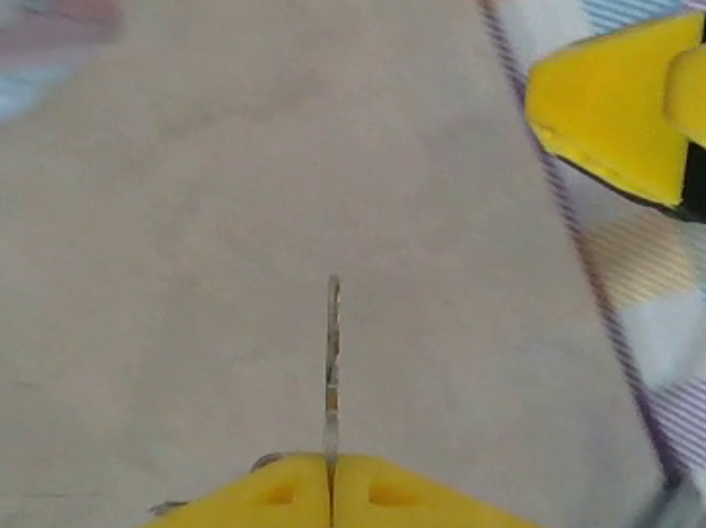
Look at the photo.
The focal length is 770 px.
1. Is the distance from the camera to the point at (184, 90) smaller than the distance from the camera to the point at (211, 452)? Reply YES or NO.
NO.
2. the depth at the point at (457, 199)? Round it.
Approximately 60cm.
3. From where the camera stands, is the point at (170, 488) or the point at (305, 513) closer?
The point at (305, 513).
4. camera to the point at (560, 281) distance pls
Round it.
Approximately 70cm.
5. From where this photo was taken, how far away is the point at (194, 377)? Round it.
Approximately 35cm.
